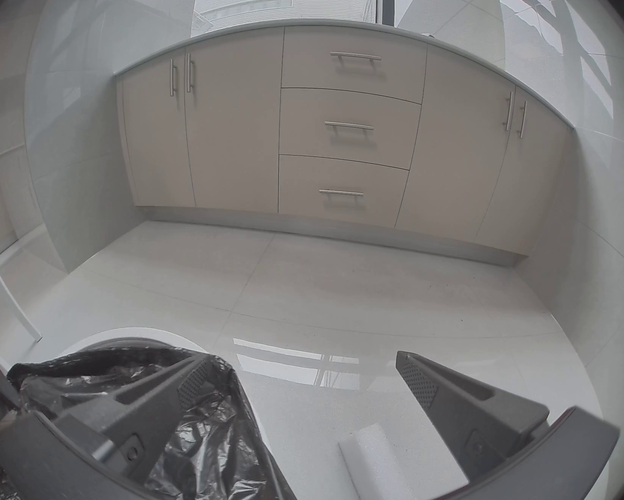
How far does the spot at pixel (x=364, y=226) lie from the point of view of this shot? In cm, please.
78.5 cm, roughly.
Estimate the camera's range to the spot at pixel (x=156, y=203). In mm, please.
773 mm, roughly.
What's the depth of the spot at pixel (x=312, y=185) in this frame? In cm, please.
About 67.8 cm.
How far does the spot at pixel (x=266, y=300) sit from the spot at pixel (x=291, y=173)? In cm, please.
It's about 43.5 cm.
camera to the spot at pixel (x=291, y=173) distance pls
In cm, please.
Around 66.5 cm.
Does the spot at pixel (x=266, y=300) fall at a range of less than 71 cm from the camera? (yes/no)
Yes
